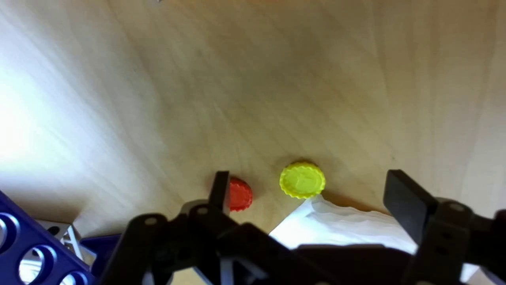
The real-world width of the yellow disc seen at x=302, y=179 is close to 1.3 in.
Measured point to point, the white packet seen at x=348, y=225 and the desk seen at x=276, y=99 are 4.2 in apart.
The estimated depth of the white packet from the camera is 8.2 in.
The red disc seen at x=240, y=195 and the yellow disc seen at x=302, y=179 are 2.0 in apart.
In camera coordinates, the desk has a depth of 6.9 in.
